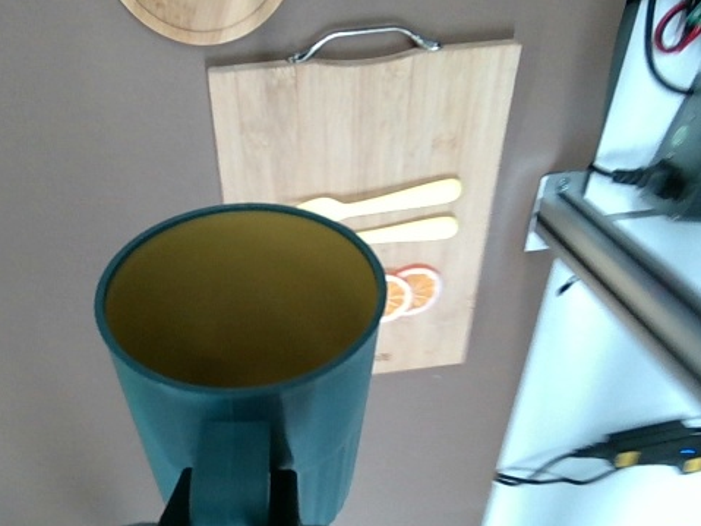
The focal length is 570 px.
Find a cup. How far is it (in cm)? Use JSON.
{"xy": [240, 311], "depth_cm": 19.7}
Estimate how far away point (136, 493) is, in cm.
72.9
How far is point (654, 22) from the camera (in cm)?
45.1
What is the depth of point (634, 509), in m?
0.894
